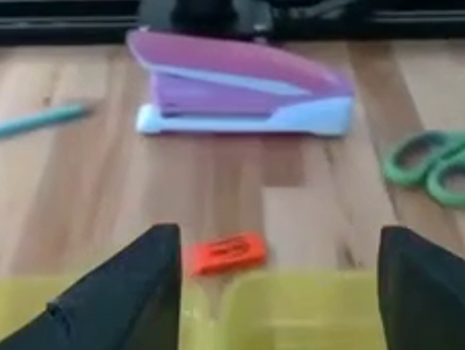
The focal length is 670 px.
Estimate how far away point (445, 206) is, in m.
0.46
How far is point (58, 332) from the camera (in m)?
0.07
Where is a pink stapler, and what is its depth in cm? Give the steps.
Position in the image: (229, 85)
Edge pixels: (150, 82), (350, 84)
Apparent span = sqrt((350 - 150)^2 + (84 - 82)^2) = 200 px
Real span ≈ 15.0 cm
Distance = focal length * real span / apparent span = 670 * 15.0 / 200 = 50.2 cm
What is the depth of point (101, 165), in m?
0.50
